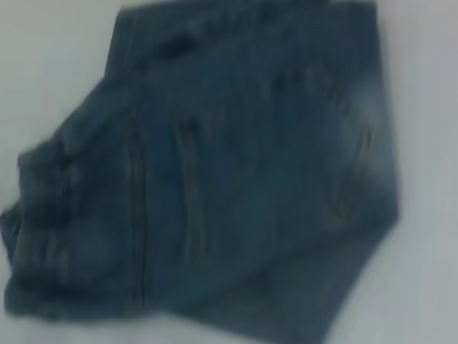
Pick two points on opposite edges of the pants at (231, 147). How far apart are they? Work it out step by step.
Physical span ≈ 26.9 cm
Endpoints: (60, 125), (395, 168)
Span in pixels = √((395 - 60)² + (168 - 125)²) = 338 px
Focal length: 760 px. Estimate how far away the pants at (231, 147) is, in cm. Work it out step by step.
Depth = focal length · physical span / span in pixels = 760 · 26.9 / 338 = 60.5 cm
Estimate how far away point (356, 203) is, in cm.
52.3
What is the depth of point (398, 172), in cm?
53.8
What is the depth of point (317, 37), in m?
0.560
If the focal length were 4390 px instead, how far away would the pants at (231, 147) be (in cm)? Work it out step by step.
Depth = focal length · physical span / span in pixels = 4390 · 26.9 / 338 = 349.4 cm
